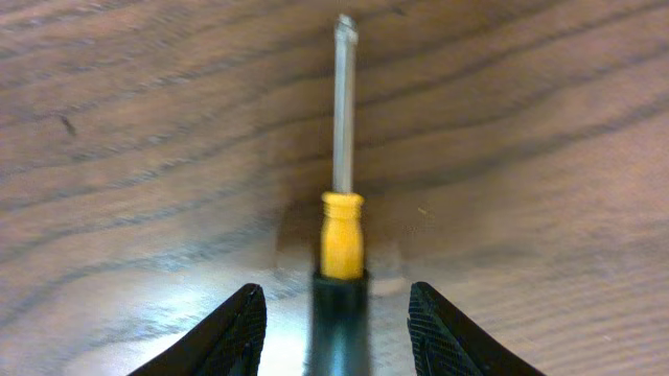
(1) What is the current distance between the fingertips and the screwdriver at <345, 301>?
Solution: 0.9 centimeters
